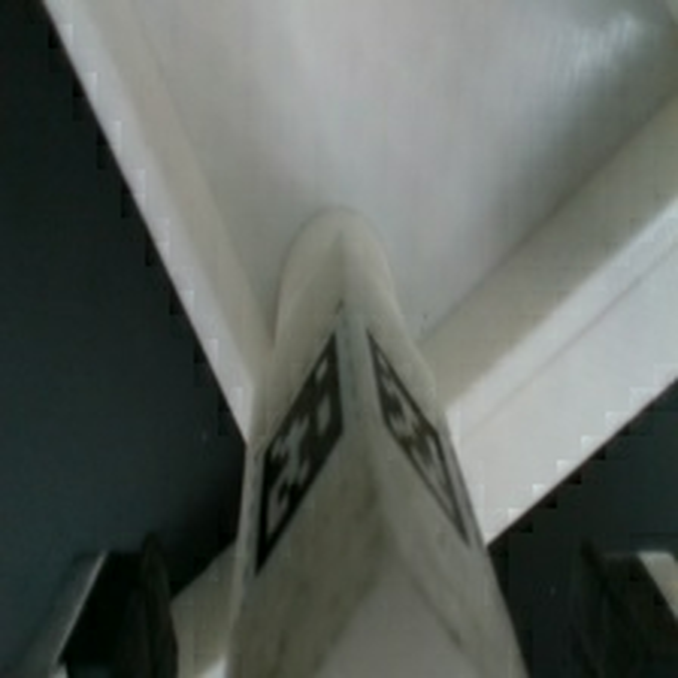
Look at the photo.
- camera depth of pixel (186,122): 126 millimetres
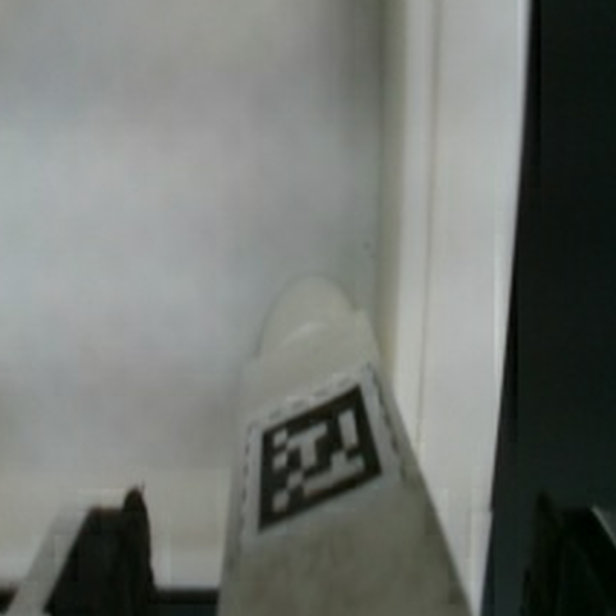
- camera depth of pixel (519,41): 101 millimetres
